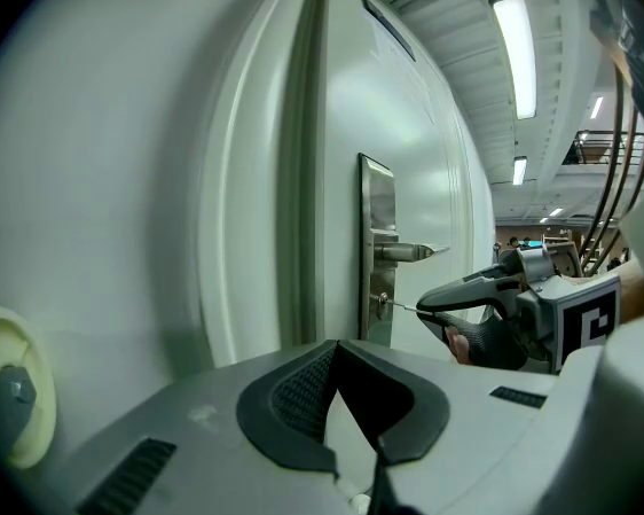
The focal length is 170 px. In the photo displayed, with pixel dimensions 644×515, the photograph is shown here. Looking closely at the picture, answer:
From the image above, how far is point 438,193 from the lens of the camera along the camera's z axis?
15.67 inches

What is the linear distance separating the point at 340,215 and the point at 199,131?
0.156 metres

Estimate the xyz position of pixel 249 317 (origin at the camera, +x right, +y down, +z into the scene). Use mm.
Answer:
(-67, 54, 148)

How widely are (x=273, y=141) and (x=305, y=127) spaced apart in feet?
0.124

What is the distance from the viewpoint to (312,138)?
0.521 feet

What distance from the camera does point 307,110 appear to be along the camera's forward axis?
6.11 inches

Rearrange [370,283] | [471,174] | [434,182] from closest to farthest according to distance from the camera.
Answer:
[370,283] < [434,182] < [471,174]

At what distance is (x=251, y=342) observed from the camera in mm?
149

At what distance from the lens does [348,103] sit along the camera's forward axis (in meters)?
0.179

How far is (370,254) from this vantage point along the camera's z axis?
0.653ft

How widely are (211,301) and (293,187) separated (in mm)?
126

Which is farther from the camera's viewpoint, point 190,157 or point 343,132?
point 343,132

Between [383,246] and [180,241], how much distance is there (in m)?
0.209

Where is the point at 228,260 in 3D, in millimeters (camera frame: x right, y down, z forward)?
(-79, 3, 137)

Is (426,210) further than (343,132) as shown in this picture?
Yes

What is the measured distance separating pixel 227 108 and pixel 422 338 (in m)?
0.520

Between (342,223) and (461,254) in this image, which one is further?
(461,254)

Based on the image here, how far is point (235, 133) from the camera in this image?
0.426 ft

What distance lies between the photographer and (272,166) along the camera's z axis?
0.503 ft

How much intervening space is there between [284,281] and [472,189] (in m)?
1.239

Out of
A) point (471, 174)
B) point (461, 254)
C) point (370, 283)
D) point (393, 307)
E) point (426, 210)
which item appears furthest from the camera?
point (471, 174)

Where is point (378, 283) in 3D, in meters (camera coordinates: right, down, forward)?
(0.072, 0.034, 0.210)

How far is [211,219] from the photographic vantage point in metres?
0.127
